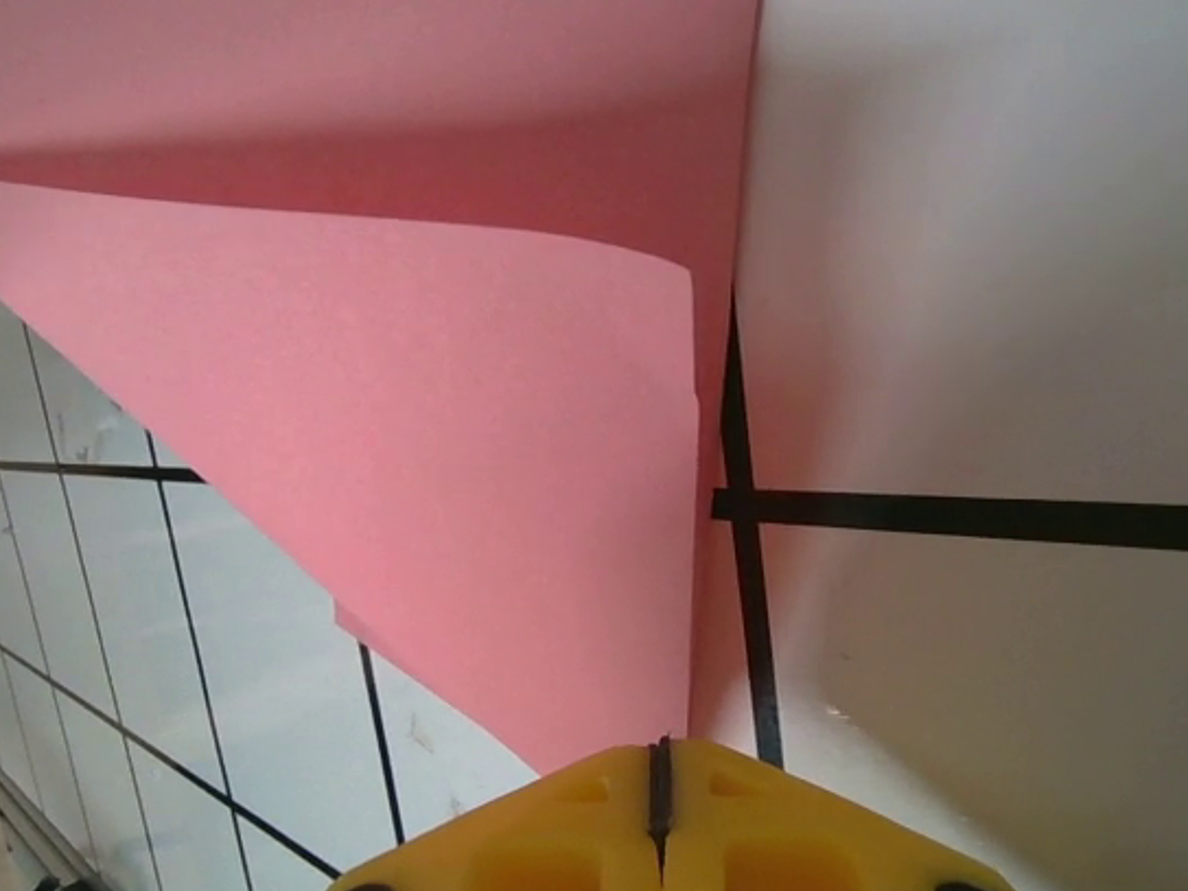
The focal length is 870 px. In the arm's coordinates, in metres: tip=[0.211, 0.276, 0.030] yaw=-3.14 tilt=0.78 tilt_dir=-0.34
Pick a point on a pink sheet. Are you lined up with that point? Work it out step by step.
Pink sheet: pixel (451, 410)
Where the gripper would land if it went straight down: (771, 721)
Error right in the image ≈ -0.029 m
Error up in the image ≈ 0.039 m
Image right, in the arm's axes = (cos(yaw), sin(yaw)) = (cos(-3.14), sin(-3.14)) = (-1.000, -0.002)
Image up, in the arm's axes = (-sin(yaw), cos(yaw)) = (0.002, -1.000)
Move = error right × image right + error up × image up = -0.029 × (-1.000, -0.002) + 0.039 × (0.002, -1.000) = (0.029, -0.039) m
Target = tip + move = (0.211, 0.276) + (0.029, -0.039) = (0.240, 0.237) m
Length of the move = √(0.029² + (-0.039)²) = 0.049 m
Lined up (within 0.02 m)? 0.049 ≥ 0.02, so no
